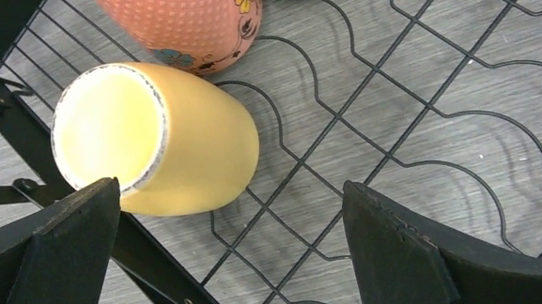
Q1. If the yellow cup were nudged toward the picture's centre line, which way would it travel, right or left?
A1. Right

Q2. If the hand sits mid-frame, which side of it, right or left, has more room to spare because of the yellow cup?
A2. Right

